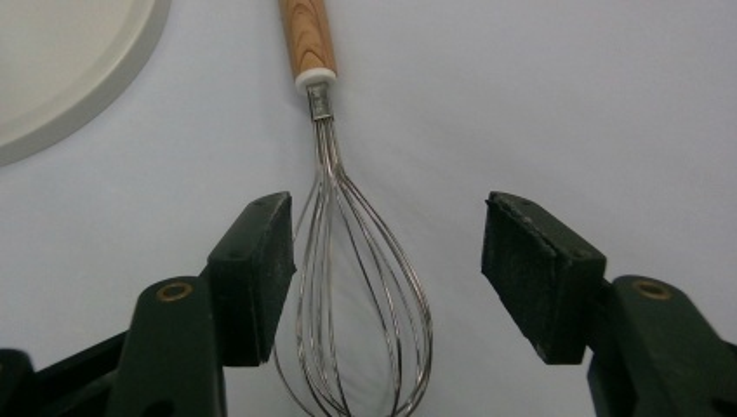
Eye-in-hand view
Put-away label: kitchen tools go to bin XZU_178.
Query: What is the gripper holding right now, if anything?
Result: Nothing
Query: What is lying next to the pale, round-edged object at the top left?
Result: A whisk
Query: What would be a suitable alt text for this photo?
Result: A wire whisk with a wood-look handle lies on a plain white surface, seen past a dark gripper.
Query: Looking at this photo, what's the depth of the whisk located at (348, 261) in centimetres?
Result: 16.8 centimetres.
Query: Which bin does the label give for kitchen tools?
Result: The label says kitchen tools go to bin XZU_178.
